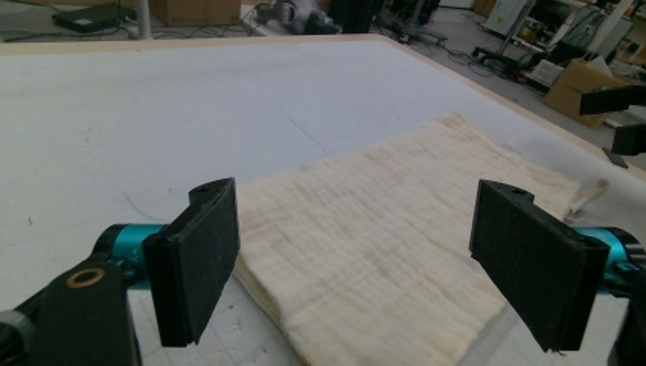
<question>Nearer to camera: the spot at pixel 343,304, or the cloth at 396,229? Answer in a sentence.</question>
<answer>In this photo, of the spot at pixel 343,304 and the cloth at 396,229, the one closer to the camera is the spot at pixel 343,304.</answer>
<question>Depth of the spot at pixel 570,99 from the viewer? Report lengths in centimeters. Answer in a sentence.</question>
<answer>In camera coordinates, the spot at pixel 570,99 has a depth of 256.5 cm.</answer>
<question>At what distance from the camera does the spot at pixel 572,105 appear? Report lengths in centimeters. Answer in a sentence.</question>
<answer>The range from the camera to the spot at pixel 572,105 is 257.0 cm.</answer>
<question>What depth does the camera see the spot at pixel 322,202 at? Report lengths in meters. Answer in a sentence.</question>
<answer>The spot at pixel 322,202 has a depth from the camera of 0.225 m.</answer>
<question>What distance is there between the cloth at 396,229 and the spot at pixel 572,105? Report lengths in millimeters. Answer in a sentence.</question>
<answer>The Euclidean distance from the cloth at 396,229 to the spot at pixel 572,105 measures 3086 mm.</answer>
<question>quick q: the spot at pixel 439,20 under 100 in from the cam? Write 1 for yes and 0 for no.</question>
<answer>0</answer>
